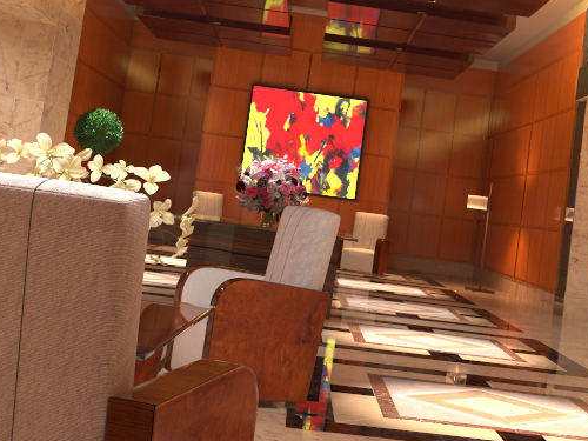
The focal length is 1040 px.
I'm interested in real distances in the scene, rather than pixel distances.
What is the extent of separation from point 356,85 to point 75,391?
619 inches

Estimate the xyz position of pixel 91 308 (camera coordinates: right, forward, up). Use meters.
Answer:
(-0.38, 2.07, -0.16)

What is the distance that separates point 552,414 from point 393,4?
22.3 ft

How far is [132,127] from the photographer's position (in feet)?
64.9

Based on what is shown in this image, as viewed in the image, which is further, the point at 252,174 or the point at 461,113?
the point at 461,113

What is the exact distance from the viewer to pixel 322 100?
17.5 meters

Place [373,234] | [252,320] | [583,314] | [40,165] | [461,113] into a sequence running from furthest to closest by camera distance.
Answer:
[461,113], [373,234], [583,314], [252,320], [40,165]

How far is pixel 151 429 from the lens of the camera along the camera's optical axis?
6.74 ft

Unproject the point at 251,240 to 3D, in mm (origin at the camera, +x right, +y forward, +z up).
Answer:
(-357, 8975, -162)

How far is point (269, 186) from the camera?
933 cm

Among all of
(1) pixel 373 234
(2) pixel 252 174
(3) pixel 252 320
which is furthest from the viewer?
(1) pixel 373 234

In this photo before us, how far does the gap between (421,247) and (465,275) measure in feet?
3.27

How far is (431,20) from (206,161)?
6.59 meters

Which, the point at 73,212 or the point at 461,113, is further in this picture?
the point at 461,113

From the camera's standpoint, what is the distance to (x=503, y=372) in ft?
24.0

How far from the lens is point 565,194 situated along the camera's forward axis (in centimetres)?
1334

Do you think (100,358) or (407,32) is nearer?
(100,358)

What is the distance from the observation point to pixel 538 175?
590 inches

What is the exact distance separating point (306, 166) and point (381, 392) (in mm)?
11731

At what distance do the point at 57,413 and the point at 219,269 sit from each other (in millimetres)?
3478

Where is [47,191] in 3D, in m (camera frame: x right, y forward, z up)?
(-0.48, 2.09, 0.06)

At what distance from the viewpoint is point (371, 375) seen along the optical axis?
6.47 meters

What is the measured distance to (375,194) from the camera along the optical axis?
17566 millimetres
